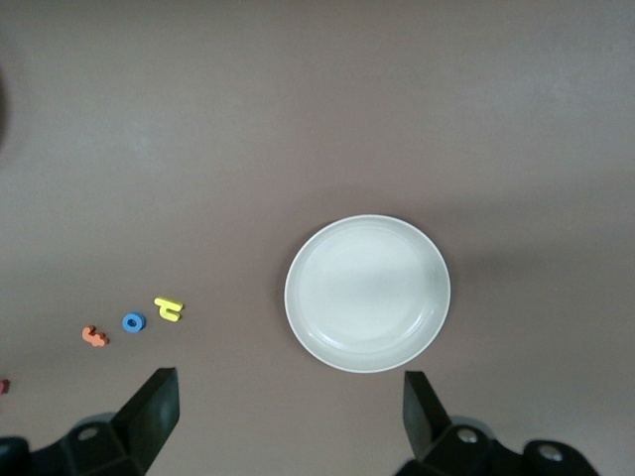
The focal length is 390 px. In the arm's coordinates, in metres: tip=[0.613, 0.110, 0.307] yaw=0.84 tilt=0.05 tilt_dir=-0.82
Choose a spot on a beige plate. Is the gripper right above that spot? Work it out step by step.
Beige plate: at (367, 294)
Spot straight below the gripper: (309, 249)
Error right in the image ≈ 0.071 m
Error up in the image ≈ -0.061 m
Image right, in the arm's axes = (cos(yaw), sin(yaw)) = (cos(0.84), sin(0.84)) = (0.667, 0.745)
Image up, in the arm's axes = (-sin(yaw), cos(yaw)) = (-0.745, 0.667)
Move = error right × image right + error up × image up = 0.071 × (0.667, 0.745) + (-0.061) × (-0.745, 0.667) = (0.093, 0.012) m
Target = tip + move = (0.613, 0.110) + (0.093, 0.012) = (0.706, 0.122) m
Distance to move = √(0.093² + 0.012²) = 0.094 m
Lined up (within 0.02 m)? 0.094 ≥ 0.02, so no
